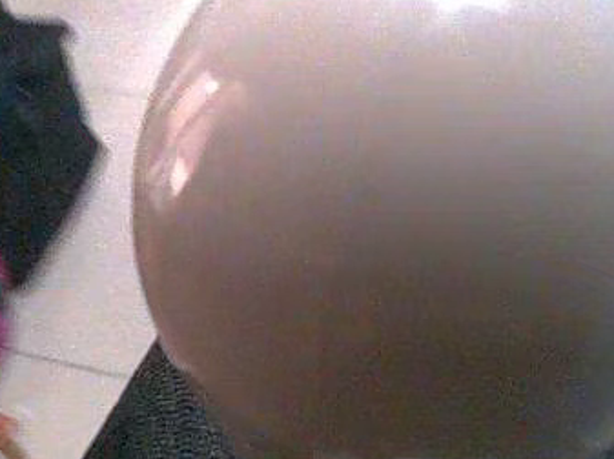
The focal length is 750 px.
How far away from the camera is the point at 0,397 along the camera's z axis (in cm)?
90.3

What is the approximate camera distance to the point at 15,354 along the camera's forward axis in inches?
37.01

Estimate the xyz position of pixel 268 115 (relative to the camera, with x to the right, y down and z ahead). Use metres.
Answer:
(-0.003, -0.008, 0.052)

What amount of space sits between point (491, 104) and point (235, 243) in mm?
20

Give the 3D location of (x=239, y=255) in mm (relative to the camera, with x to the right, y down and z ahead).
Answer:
(-5, 2, 54)

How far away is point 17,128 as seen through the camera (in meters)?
0.89

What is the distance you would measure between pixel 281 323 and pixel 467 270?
14mm

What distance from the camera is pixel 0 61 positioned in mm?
887

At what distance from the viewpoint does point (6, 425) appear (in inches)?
31.32

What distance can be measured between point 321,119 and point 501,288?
17 mm

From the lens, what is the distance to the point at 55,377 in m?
0.92

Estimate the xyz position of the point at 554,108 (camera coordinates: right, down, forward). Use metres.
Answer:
(0.016, -0.008, 0.050)

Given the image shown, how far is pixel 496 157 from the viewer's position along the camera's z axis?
5.0cm

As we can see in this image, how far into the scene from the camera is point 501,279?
5.1 cm

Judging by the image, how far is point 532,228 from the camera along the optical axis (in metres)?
0.05
